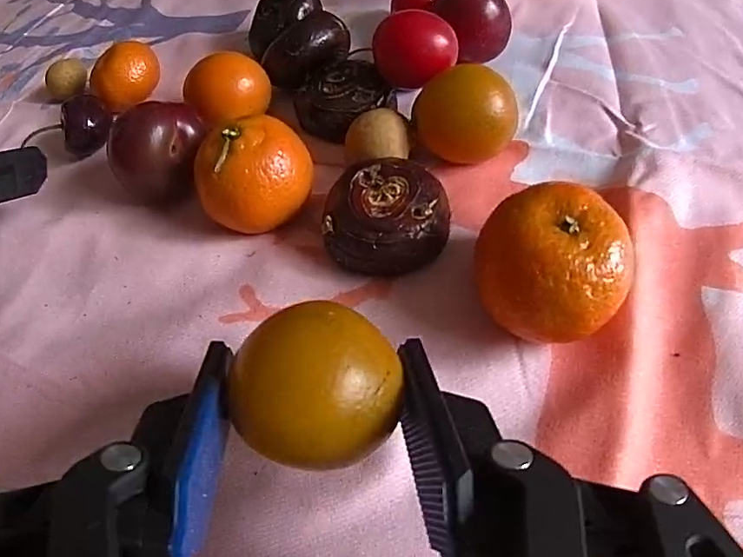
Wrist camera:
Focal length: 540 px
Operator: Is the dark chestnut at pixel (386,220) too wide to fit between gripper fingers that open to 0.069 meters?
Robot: nope
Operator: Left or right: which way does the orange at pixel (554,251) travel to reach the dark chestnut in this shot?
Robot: left
